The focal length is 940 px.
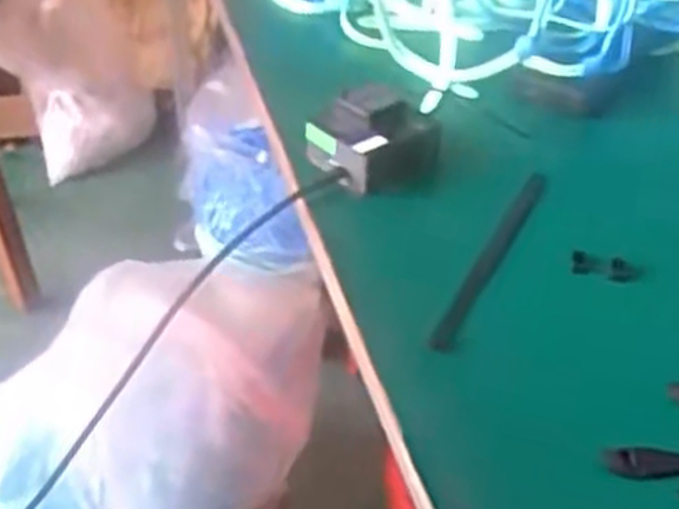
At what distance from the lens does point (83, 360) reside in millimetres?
1144

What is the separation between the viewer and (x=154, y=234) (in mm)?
1894

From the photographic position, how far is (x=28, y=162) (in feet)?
6.776

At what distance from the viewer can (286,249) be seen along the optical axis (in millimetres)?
1408

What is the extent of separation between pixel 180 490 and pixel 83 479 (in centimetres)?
11.6

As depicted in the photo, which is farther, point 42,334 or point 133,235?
point 133,235

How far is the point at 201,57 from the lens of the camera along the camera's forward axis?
7.372 ft

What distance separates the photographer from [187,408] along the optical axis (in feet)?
3.762

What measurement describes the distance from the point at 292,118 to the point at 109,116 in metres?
1.191

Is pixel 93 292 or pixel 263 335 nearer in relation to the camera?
pixel 93 292

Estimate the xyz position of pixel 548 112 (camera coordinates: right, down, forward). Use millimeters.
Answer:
(175, -119, 788)

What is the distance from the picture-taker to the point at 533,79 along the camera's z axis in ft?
2.536

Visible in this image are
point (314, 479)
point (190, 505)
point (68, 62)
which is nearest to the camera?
point (190, 505)

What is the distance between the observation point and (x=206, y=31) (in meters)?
2.194

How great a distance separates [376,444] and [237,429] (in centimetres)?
26.9

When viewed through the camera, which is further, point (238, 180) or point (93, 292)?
point (238, 180)

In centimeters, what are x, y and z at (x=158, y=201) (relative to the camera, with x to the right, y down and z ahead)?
(-37.9, -11.1, 196.4)

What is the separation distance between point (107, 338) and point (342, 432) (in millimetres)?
396

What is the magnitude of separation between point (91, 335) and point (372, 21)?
0.540 m

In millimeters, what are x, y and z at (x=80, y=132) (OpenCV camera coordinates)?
(-567, -269, 2061)

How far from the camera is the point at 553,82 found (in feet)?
2.542

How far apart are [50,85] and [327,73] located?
51.32 inches

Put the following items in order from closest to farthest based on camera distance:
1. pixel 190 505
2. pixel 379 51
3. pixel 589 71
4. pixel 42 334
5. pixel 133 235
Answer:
pixel 589 71 → pixel 379 51 → pixel 190 505 → pixel 42 334 → pixel 133 235
